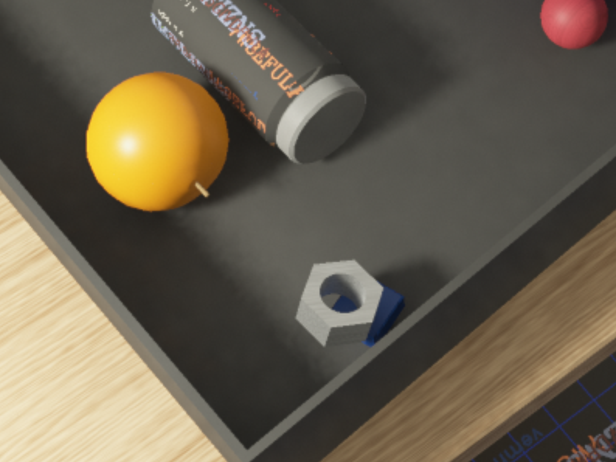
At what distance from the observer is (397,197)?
764 millimetres

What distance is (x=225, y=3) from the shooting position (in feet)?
2.497

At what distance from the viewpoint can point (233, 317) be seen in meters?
0.742

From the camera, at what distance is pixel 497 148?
77.2 cm

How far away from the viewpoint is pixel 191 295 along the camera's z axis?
0.750 metres

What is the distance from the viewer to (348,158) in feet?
2.555

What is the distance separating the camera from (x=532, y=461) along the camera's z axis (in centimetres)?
146.0

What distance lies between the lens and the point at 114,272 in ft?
2.498

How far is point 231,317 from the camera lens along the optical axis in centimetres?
74.2
